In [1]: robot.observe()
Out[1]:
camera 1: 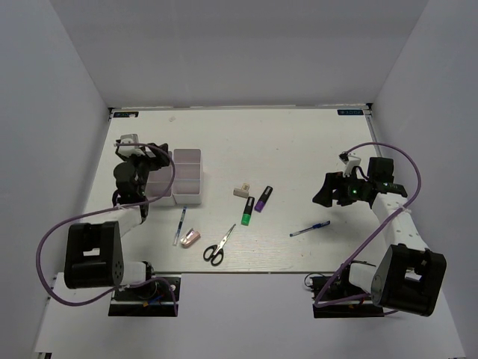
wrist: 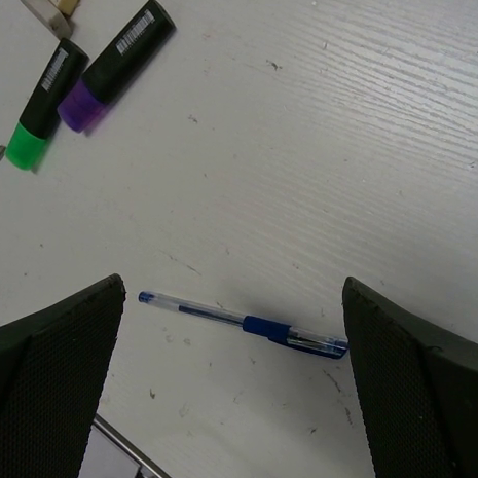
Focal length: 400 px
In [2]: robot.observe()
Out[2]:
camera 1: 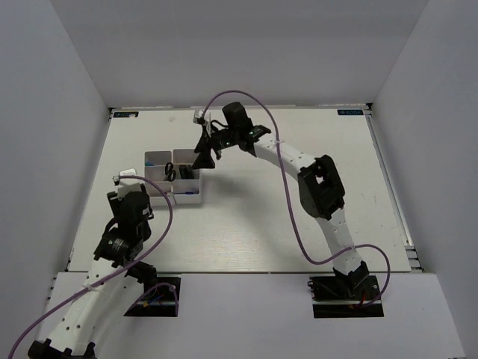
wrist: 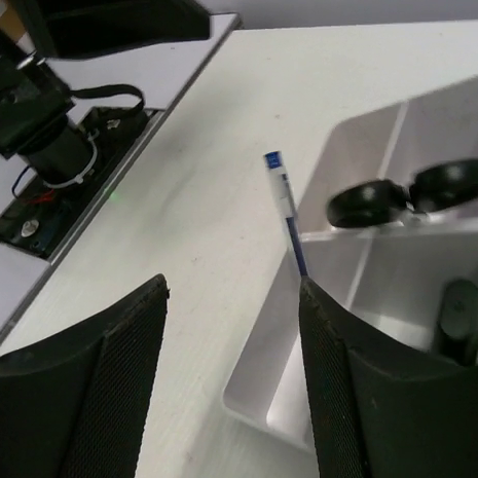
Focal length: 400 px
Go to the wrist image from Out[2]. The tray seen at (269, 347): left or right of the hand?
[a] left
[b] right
b
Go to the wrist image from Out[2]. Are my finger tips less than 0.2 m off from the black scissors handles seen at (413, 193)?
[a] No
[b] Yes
b
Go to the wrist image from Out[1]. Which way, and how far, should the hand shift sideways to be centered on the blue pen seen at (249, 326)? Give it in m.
right by 0.006 m
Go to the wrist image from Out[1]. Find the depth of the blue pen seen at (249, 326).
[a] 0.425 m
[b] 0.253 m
b
